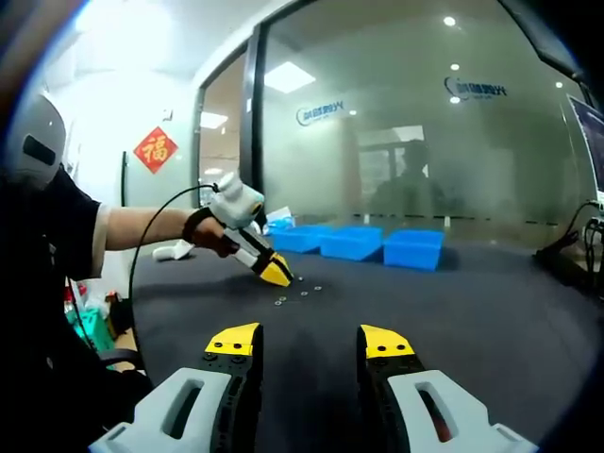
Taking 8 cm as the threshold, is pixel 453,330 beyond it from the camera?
yes
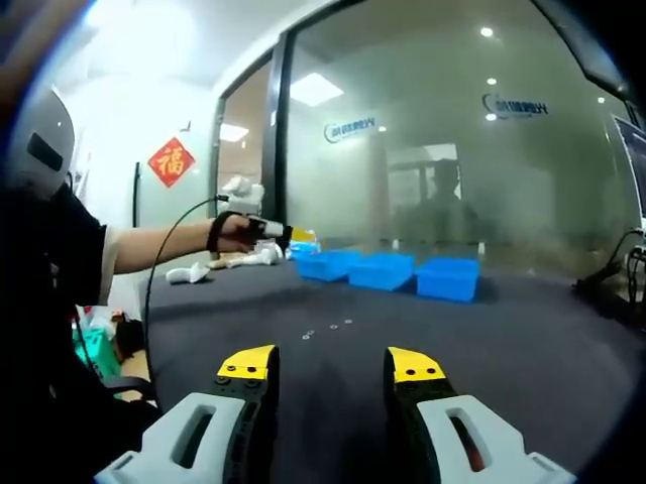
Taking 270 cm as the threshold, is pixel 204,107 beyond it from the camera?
no
